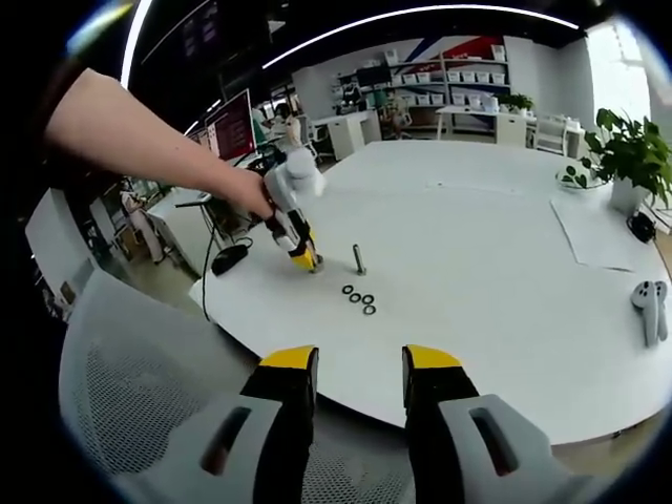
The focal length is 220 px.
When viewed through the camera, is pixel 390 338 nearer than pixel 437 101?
Yes

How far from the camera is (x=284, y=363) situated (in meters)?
0.088

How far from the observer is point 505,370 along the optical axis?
0.618 feet

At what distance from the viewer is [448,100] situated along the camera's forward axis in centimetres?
441.1

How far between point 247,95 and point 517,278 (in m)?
0.888

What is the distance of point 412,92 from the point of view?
476.6 centimetres

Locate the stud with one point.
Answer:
(359,257)

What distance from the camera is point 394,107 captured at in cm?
407.9

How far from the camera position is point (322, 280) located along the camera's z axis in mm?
393

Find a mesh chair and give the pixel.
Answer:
(126, 368)

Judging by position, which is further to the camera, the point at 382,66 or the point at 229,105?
the point at 382,66

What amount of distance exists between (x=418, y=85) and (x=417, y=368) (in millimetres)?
6633

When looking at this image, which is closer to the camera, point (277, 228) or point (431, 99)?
point (277, 228)

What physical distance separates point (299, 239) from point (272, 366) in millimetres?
284

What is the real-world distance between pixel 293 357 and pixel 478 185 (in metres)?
0.642

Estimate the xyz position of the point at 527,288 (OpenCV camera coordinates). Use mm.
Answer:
(282, 63, 262)

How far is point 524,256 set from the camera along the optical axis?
310 millimetres

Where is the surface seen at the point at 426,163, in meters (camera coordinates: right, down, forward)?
(0.285, -0.317, 0.743)

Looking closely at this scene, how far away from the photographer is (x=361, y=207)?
0.574m
